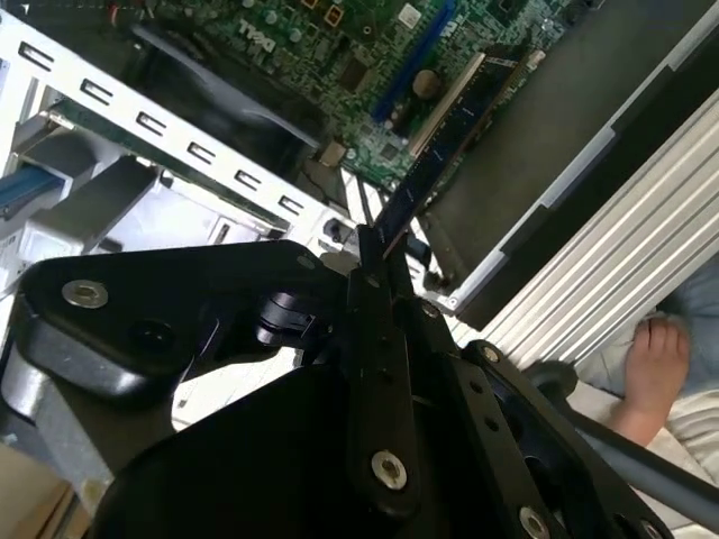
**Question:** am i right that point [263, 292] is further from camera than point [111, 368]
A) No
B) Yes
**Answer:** B)

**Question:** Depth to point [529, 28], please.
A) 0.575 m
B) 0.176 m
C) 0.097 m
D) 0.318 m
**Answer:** D)

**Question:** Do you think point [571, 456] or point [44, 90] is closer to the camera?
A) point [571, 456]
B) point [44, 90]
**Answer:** A)

